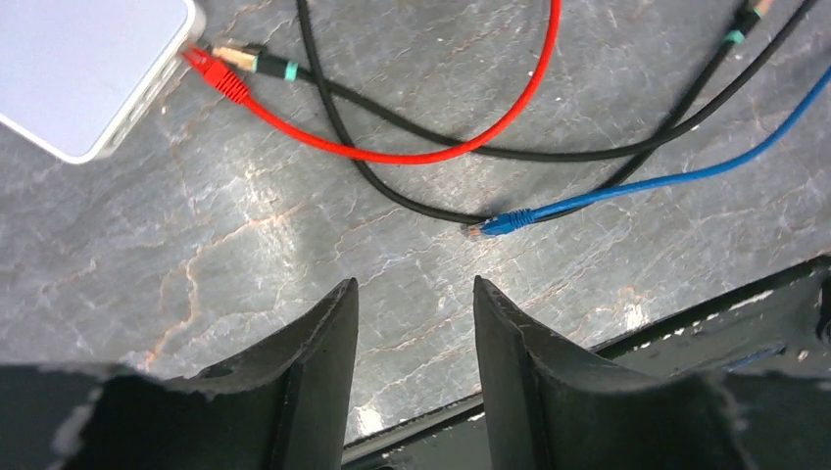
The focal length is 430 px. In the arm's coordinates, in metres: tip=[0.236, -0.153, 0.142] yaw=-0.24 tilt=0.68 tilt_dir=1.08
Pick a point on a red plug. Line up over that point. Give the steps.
Red plug: at (220, 77)
Going straight down, the gripper lands at: (377, 219)
Offset right in the picture ~ -0.083 m
Offset up in the picture ~ 0.083 m
Picture right, in the arm's axes = (cos(yaw), sin(yaw)) = (cos(-0.24), sin(-0.24)) = (0.971, -0.238)
Picture up, in the arm's axes = (-sin(yaw), cos(yaw)) = (0.238, 0.971)
Move = offset right * picture right + offset up * picture up = -0.083 * (0.971, -0.238) + 0.083 * (0.238, 0.971) = (-0.061, 0.100) m
Target = tip + move = (0.236, -0.153) + (-0.061, 0.100) = (0.175, -0.053) m
Length of the move = sqrt((-0.061)**2 + 0.100**2) = 0.117 m
Already lined up (within 0.02 m)? 0.117 >= 0.02, so no
